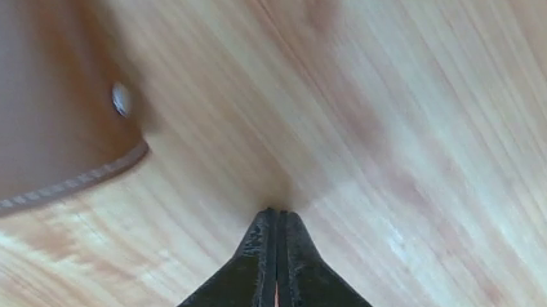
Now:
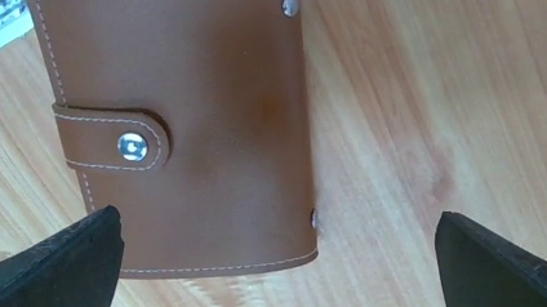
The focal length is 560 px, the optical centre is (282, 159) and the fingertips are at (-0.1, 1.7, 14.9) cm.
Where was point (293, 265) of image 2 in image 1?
[114, 174]
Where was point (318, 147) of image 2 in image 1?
out of view
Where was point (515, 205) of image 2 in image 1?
[441, 20]
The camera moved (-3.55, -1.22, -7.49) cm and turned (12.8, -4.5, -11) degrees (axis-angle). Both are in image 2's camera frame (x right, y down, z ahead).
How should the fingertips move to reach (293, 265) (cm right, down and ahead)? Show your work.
Match in image 1: (114, 174)
Lens distortion: small
Corrected for the turn = (114, 174) rotated by (-12.8, 4.5, 11) degrees = (145, 271)
Parallax in x = 145 - 293 = -148 px
Pixels from centre = 145 - 282 = -137 px
Depth = (focal length * move right - pixels from centre * move ahead) / parallax = (560 * (-3.55) - (-137) * (-7.49)) / (-148) = (-1988 - 1026.13) / (-148) = -3014.13 / (-148) = 20.4 cm
Right of the camera = (x - centre x) * depth / focal length = (293 - 282) * 20.4 / 560 = 0.4 cm
Down from the camera = (y - centre y) * depth / focal length = (265 - 159) * 20.4 / 560 = 3.9 cm
From the fingertips = (right, down, depth) - fingertips = (0.4, 3.9, 20.4) - (-0.1, 1.7, 14.9) = (0.5, 2.2, 5.5) cm
Is that point where the fingertips would close? no
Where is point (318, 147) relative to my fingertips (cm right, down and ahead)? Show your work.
Match in image 1: out of view, so can't triangulate
Depth by eye: about 19.5 cm
Right of the camera = (x - centre x) * depth / focal length = (318 - 282) * 19.5 / 560 = 1.3 cm
Down from the camera = (y - centre y) * depth / focal length = (147 - 159) * 19.5 / 560 = -0.4 cm
From the fingertips = (right, down, depth) - fingertips = (1.3, -0.4, 19.5) - (-0.1, 1.7, 14.9) = (1.4, -2.1, 4.6) cm
Is that point where the fingertips would close? no
